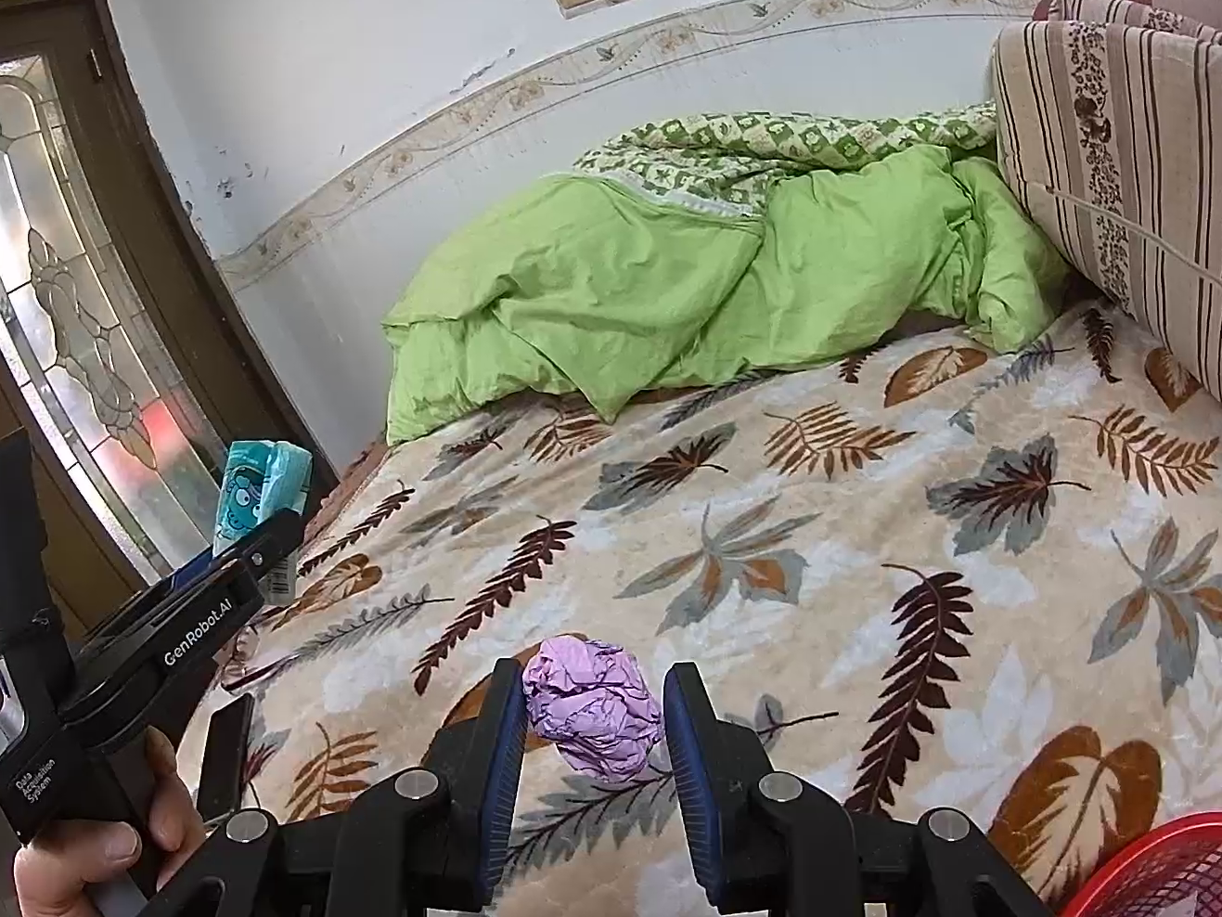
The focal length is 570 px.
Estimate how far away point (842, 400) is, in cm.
60.6
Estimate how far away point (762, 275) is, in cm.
70.8
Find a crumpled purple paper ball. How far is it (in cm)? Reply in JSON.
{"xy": [598, 712], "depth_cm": 12.0}
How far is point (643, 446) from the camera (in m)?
0.679
